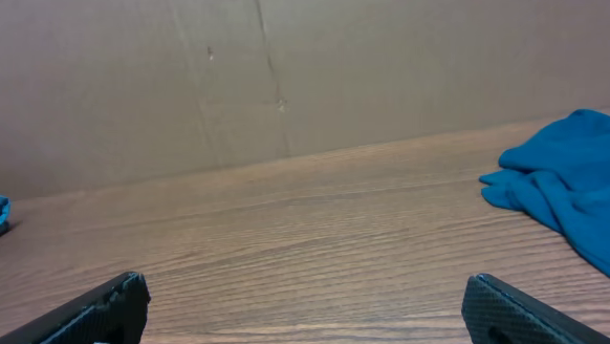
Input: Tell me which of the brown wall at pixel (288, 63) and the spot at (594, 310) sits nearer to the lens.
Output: The spot at (594, 310).
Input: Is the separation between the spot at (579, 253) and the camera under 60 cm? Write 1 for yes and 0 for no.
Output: 1
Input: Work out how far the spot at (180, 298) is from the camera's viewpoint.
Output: About 36.7 cm.
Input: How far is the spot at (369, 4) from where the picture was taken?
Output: About 53.0 cm.
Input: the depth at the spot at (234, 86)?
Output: About 60.0 cm.
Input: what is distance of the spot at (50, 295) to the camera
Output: About 41.8 cm.
